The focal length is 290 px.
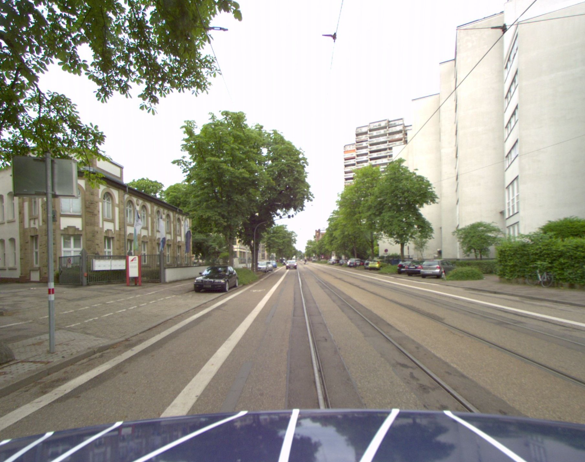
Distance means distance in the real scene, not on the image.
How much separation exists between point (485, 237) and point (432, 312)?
22.2m

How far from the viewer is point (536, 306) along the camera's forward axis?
948 cm

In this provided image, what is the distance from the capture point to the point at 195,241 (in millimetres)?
47190

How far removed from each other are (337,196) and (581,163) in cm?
2779

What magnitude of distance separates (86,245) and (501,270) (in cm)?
2668

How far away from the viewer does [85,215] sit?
21.4 metres

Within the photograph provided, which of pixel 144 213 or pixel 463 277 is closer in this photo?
pixel 463 277

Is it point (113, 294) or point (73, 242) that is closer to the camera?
point (113, 294)

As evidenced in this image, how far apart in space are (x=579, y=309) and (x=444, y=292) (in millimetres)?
4984

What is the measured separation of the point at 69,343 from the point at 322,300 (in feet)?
25.9

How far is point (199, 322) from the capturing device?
8.35 metres

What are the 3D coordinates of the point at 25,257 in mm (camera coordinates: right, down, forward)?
(-19565, 2006, 21835)

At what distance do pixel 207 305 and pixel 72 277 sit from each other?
40.3ft

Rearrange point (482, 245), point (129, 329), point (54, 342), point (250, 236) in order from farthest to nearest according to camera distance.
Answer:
point (250, 236) > point (482, 245) > point (129, 329) > point (54, 342)

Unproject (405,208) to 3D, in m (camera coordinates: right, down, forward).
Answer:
(11.42, -2.13, 29.99)

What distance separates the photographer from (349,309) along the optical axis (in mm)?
9225

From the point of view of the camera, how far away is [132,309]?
33.8 ft

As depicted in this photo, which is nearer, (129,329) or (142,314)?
(129,329)

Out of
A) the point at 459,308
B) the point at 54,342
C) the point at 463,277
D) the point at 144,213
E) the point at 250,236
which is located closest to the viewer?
the point at 54,342

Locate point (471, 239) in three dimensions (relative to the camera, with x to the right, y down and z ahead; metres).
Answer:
(16.49, 0.85, 26.84)

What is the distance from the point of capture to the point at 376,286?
16409mm

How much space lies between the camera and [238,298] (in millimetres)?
13352

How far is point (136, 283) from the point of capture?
17.6 metres
